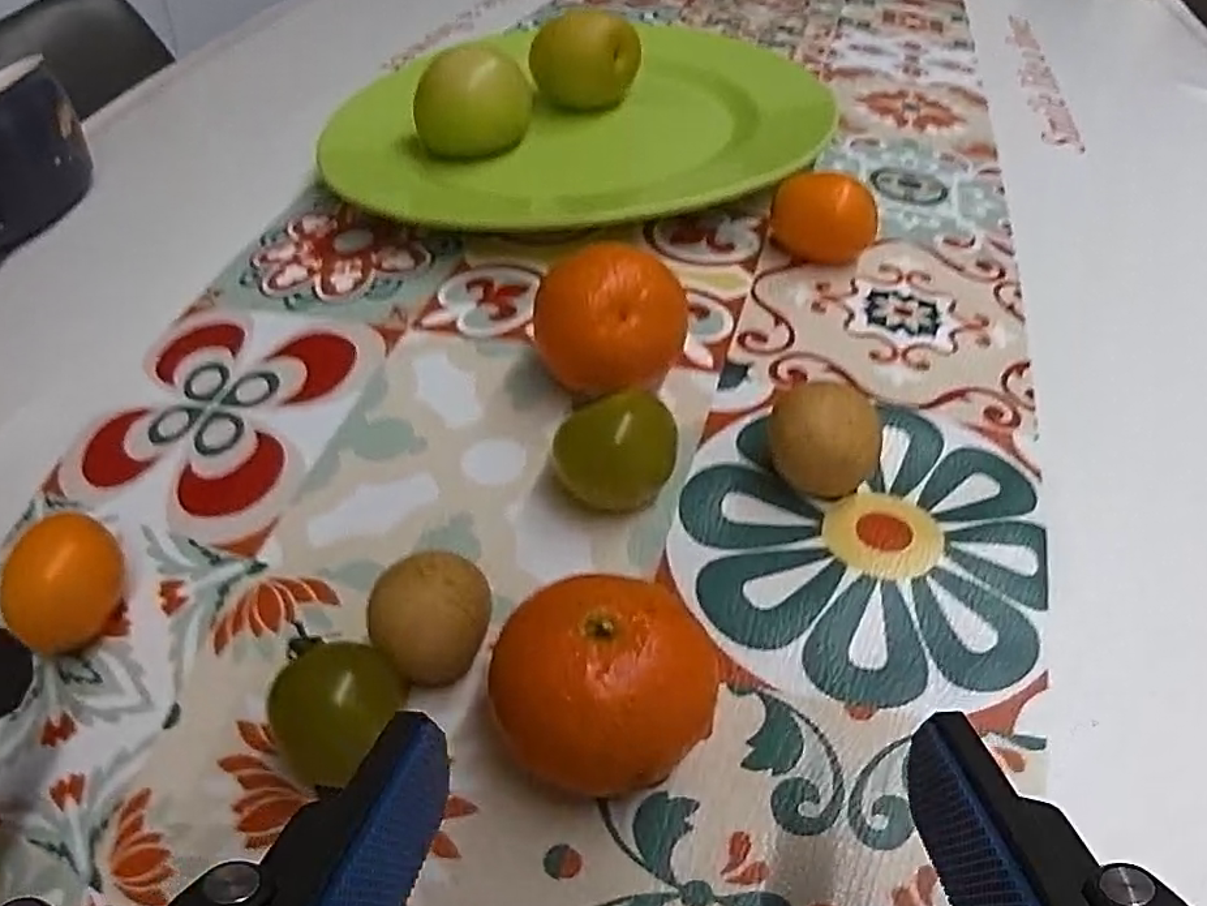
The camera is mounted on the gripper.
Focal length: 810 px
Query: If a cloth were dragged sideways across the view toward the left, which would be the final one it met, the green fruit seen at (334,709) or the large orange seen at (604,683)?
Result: the green fruit
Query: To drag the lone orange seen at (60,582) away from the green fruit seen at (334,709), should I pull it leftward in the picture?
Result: yes
